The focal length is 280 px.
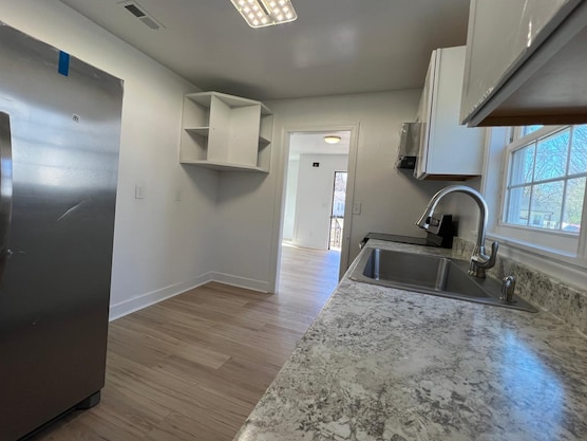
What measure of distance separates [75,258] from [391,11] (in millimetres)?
2180

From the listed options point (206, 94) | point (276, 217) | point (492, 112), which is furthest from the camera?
point (276, 217)

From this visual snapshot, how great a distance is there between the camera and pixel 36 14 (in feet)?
5.28

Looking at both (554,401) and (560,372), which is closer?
(554,401)

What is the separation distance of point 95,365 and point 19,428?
328 mm

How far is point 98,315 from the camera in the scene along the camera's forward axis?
1406mm

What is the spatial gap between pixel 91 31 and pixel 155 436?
2.61m

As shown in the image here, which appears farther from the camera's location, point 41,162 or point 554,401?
point 41,162

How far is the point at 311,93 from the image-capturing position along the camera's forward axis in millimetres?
2981

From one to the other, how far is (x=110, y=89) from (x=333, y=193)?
228 inches

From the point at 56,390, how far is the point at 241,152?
2.43 meters

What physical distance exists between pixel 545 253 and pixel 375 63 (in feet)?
6.38

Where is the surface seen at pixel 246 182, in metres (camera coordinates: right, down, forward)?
(-0.59, -0.48, 3.37)

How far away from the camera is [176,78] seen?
270cm

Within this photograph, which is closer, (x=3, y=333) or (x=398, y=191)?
(x=3, y=333)

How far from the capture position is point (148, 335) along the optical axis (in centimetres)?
215

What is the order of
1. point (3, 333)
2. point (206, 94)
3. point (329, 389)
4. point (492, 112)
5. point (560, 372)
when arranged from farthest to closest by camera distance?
point (206, 94)
point (3, 333)
point (492, 112)
point (560, 372)
point (329, 389)

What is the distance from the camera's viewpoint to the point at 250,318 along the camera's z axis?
8.55ft

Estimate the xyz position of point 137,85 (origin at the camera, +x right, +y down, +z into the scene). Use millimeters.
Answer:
(-1353, -1175, 2302)

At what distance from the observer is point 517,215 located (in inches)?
56.1

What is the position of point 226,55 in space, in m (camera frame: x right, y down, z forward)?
(-0.57, -1.39, 2.26)

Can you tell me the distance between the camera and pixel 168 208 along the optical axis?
2793mm

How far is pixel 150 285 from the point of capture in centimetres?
270
